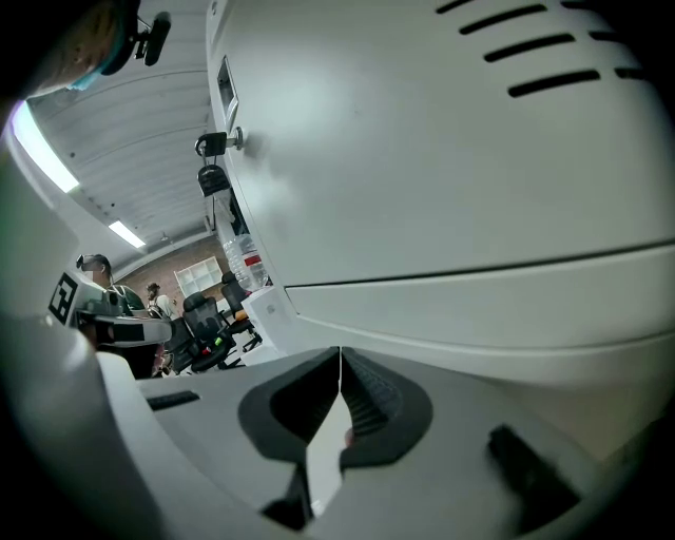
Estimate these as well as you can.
Checking the spot at x=464, y=140 against the spot at x=284, y=216, the one with less depth is the spot at x=464, y=140.
Relative to the camera, the spot at x=268, y=351 sits at a depth of 126.4 centimetres.
The spot at x=224, y=342 is more remote from the camera than the spot at x=287, y=210 by 140.7 centimetres.
From the viewpoint of this photo, the spot at x=450, y=193 is 3.7 centimetres away.
In this image, the depth of the spot at x=427, y=360 is roughly 6.8 centimetres.
The real-world distance between the spot at x=268, y=351 and the spot at x=287, y=210 is approximately 152.4 centimetres.
